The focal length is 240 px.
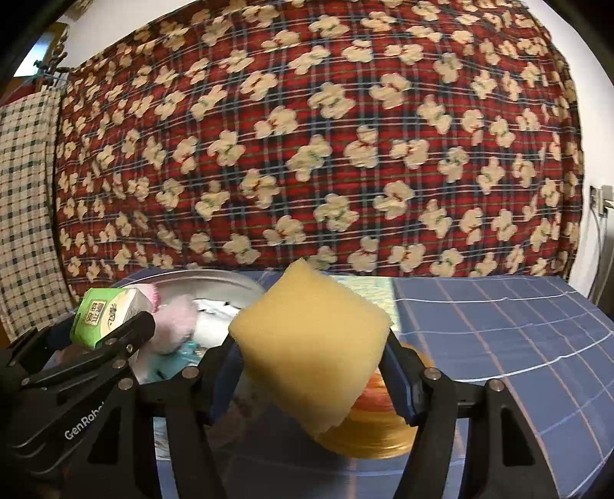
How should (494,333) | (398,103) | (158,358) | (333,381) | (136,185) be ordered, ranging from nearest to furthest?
(333,381), (158,358), (494,333), (398,103), (136,185)

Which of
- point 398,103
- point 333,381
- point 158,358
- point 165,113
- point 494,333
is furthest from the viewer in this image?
point 165,113

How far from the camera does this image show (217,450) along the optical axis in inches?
5.23

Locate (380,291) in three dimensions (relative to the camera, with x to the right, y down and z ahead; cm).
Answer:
(8.5, 3.3, 27.7)

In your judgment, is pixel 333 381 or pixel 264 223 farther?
pixel 264 223

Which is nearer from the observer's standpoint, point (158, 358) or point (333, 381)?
point (333, 381)

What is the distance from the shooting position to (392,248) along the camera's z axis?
17.55 inches

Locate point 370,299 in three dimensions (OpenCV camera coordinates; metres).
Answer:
(0.069, 0.040, 0.260)

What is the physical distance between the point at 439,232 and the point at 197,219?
0.495 metres

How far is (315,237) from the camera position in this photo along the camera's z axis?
44.2 centimetres

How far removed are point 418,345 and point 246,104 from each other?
0.471m

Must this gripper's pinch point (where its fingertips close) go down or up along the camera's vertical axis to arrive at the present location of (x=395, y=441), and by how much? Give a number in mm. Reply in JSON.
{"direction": "down", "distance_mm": 69}

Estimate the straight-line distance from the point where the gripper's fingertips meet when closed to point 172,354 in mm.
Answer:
170

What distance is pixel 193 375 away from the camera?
73 millimetres

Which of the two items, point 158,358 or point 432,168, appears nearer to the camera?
point 158,358

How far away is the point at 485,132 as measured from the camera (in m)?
0.328

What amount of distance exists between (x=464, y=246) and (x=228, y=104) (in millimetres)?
552

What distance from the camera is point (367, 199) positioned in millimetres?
406

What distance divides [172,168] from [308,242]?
328mm

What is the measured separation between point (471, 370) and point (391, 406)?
0.152 meters

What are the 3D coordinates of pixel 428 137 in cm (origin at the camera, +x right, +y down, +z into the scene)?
(22.0, -23.5, 35.0)

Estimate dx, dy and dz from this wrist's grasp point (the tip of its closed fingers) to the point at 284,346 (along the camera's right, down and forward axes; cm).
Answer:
(-1.1, -0.3, -3.6)

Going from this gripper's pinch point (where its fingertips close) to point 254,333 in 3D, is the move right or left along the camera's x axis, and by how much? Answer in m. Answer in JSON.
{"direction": "left", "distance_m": 0.025}

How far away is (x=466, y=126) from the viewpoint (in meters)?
0.328

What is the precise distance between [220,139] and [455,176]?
1.505 ft

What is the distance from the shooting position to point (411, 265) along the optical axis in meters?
0.455

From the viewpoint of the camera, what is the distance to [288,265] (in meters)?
0.475
